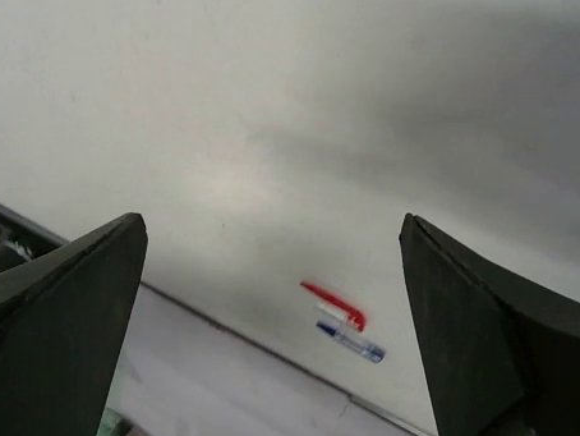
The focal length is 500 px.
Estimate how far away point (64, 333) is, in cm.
9.7
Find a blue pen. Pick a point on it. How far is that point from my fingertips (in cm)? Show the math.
Where the fingertips would meet: at (272, 225), depth ~ 14.9 cm
Blue pen: at (354, 342), depth ~ 35.0 cm
Forward = object depth - fingertip depth = 35.0 - 14.9 = 20.1 cm
Right of the fingertips ~ 4.9 cm
Down from the fingertips ~ 10.4 cm
Straight-line distance = sqrt(forward**2 + right**2 + down**2) = sqrt(20.1**2 + 4.9**2 + 10.4**2) = 23.2 cm
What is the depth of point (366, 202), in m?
0.27
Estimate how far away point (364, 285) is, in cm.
31.1
